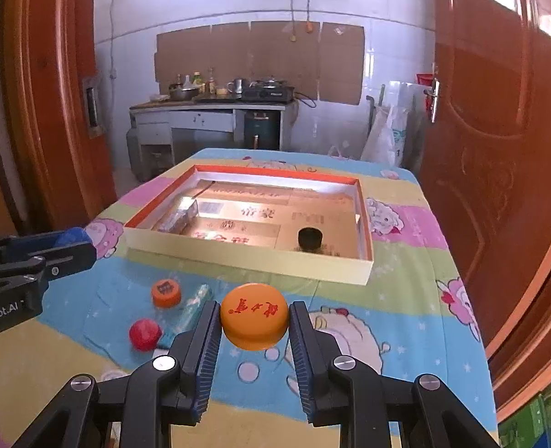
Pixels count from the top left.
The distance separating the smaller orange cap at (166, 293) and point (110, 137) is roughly 118.6 inches.
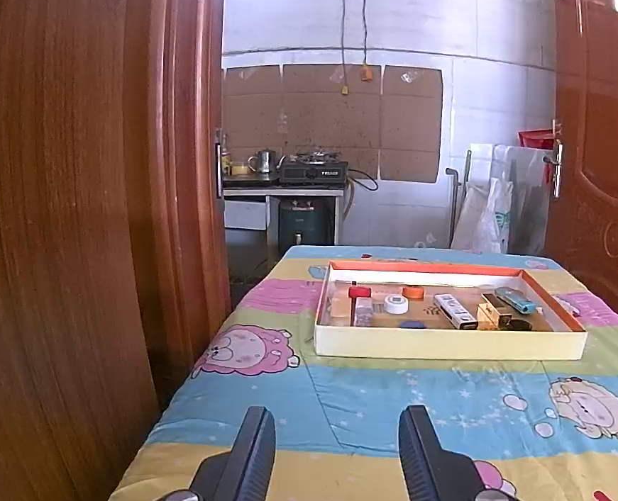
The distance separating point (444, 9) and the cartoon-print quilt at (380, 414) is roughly 96.4 inches.
